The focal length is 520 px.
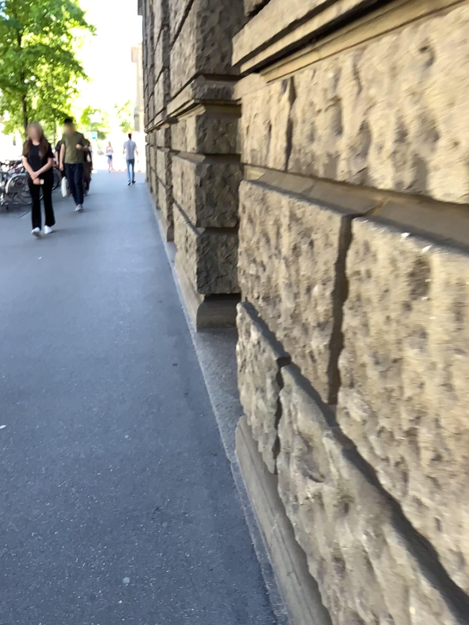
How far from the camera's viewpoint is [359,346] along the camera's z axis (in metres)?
1.01

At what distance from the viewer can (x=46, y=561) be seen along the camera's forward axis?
1.82m

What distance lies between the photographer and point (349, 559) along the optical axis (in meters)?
1.12

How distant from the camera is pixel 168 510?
208 centimetres

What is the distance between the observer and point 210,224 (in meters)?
3.87

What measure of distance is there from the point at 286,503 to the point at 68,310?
3393 millimetres

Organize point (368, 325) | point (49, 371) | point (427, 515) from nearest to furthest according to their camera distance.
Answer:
point (427, 515), point (368, 325), point (49, 371)

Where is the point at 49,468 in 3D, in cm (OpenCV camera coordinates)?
(-83, 70, 233)

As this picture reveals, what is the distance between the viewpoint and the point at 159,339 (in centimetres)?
392

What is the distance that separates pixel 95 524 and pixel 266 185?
55.7 inches

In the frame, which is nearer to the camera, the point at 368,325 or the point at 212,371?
the point at 368,325

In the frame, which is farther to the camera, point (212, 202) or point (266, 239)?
point (212, 202)

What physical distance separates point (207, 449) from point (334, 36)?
1865mm

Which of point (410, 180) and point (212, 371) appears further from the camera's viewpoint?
point (212, 371)

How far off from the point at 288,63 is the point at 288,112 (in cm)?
18

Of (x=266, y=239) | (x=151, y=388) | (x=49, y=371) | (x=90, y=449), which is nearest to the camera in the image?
(x=266, y=239)

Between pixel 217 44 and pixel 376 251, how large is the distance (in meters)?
3.05

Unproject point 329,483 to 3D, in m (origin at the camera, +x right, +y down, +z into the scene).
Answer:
(0.22, 0.41, 1.23)

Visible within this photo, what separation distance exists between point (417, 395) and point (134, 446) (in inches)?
76.3

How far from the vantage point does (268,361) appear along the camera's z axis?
5.85 feet

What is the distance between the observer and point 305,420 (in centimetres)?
138

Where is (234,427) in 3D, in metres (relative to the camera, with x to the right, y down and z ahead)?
(0.00, 0.57, 2.57)

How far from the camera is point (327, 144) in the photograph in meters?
1.14
